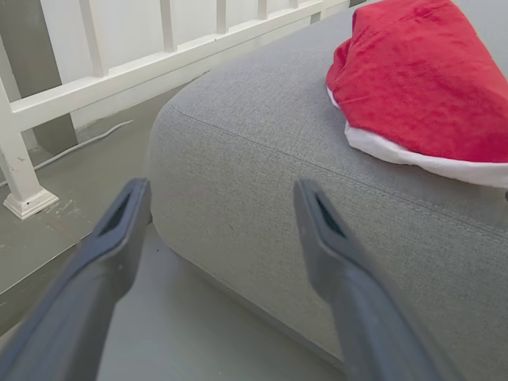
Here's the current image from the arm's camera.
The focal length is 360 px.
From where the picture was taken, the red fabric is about 298 mm away.
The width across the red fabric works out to 107 mm.
